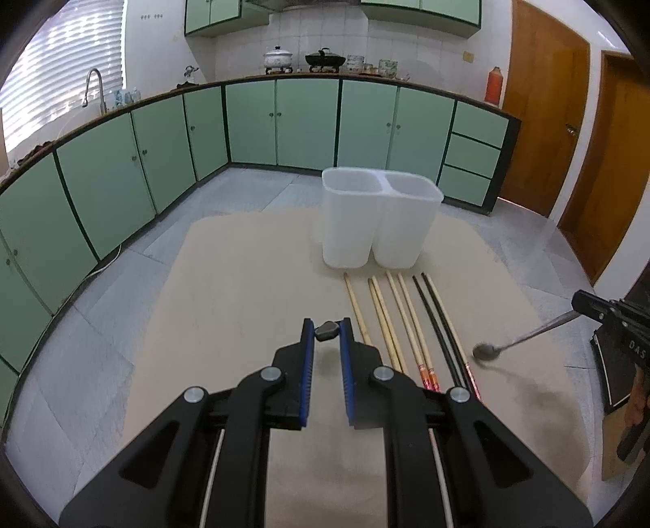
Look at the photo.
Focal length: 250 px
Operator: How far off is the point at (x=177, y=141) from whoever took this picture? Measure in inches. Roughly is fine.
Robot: 50 inches
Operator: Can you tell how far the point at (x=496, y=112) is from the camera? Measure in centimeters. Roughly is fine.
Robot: 106 centimeters
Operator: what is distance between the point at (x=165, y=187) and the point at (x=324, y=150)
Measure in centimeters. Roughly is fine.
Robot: 113 centimeters
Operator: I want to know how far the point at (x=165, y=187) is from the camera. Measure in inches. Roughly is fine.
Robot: 51 inches
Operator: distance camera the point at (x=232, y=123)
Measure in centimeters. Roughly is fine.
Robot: 168 centimeters
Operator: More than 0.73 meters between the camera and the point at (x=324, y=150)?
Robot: yep
